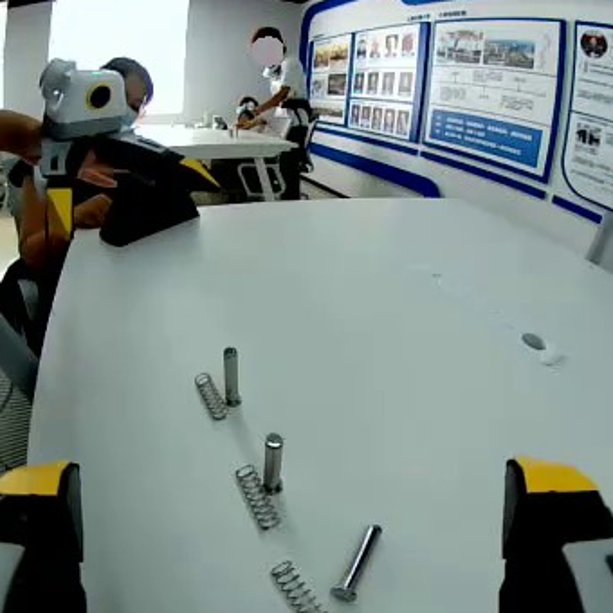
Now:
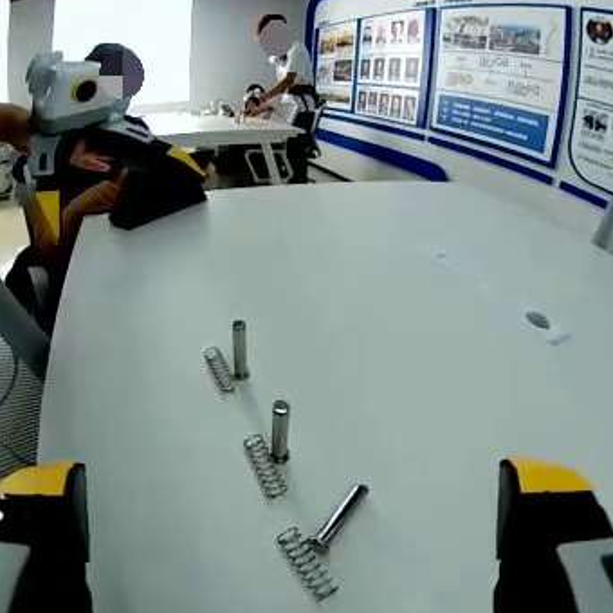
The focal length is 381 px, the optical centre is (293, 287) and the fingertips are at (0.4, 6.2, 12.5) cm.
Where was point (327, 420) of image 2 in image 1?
[320, 450]
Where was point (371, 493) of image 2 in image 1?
[384, 532]
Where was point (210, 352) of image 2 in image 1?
[200, 378]
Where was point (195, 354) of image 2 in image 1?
[187, 380]
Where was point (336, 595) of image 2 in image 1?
out of view
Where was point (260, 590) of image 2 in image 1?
out of view
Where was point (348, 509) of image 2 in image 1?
[365, 552]
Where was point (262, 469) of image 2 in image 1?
[254, 500]
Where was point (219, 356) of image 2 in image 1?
[209, 382]
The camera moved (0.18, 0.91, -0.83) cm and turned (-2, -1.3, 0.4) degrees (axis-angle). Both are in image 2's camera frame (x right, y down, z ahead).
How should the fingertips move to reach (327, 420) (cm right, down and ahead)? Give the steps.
In image 1: (320, 450)
Lens distortion: too large to triangulate
Depth by eye ≈ 30.1 cm
Right of the camera ≈ 2.8 cm
Down from the camera ≈ 11.1 cm
From the fingertips = (right, down, depth) - fingertips = (2.8, 11.1, 30.1) - (0.4, 6.2, 12.5) = (2.4, 4.9, 17.6) cm
Would closing now pinch that exact spot? no
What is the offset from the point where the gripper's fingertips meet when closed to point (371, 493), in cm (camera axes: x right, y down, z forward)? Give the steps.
In image 1: (384, 532)
Lens distortion: too large to triangulate
Depth by eye ≈ 23.9 cm
Right of the camera ≈ 5.5 cm
Down from the camera ≈ 14.7 cm
From the fingertips = (right, down, depth) - fingertips = (5.5, 14.7, 23.9) - (0.4, 6.2, 12.5) = (5.1, 8.5, 11.4) cm
Would closing now pinch that exact spot? no
